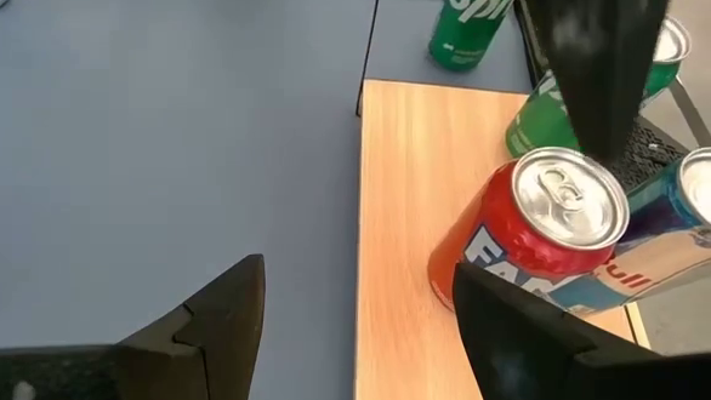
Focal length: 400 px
Treating the picture as a map oriented with north at the top, which is further south: the green Sprite can located at (539, 129) or the blue-and-silver Red Bull can located at (660, 256)?
=> The blue-and-silver Red Bull can.
Which of the blue-and-silver Red Bull can located at (660, 256) or the green Sprite can located at (539, 129) could a straight wire from the camera reach using the shorter length?
=> The blue-and-silver Red Bull can.
If y counts upward from the bottom of the image, does max(y of the blue-and-silver Red Bull can located at (660, 256), y of the green Sprite can located at (539, 129)) equal the y of the blue-and-silver Red Bull can located at (660, 256)?
=> No.
